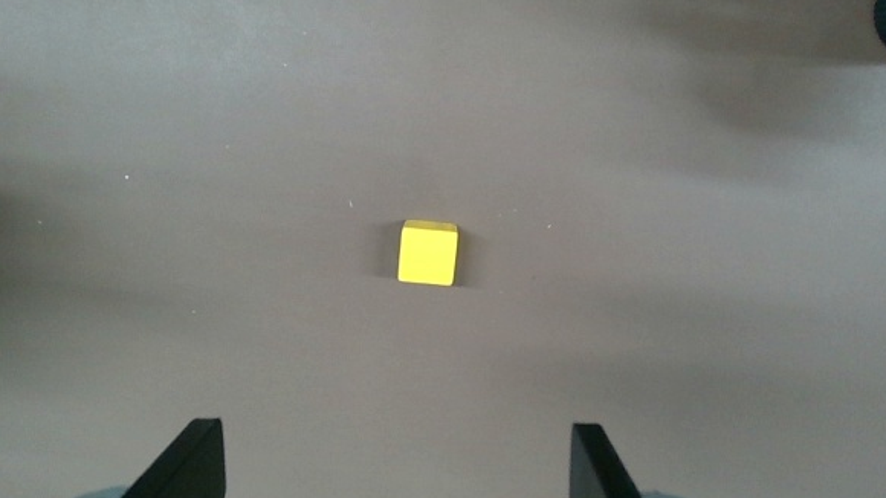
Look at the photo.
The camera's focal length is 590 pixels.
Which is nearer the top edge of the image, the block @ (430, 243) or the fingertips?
the block @ (430, 243)
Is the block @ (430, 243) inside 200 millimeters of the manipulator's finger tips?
no
